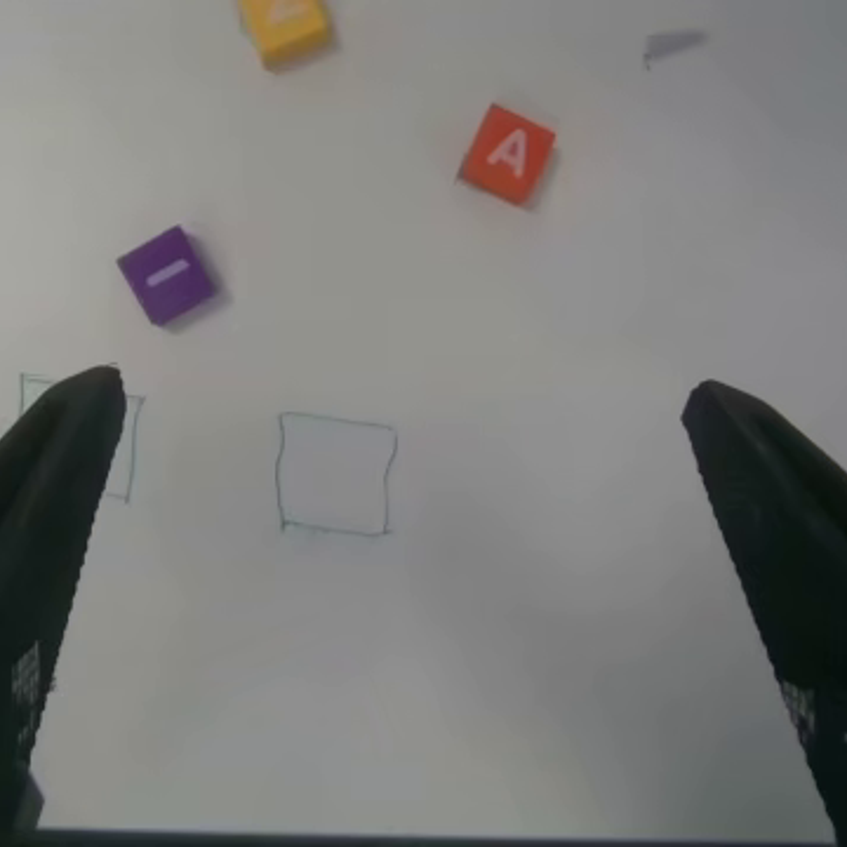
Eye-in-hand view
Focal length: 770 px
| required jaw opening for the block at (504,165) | 30mm |
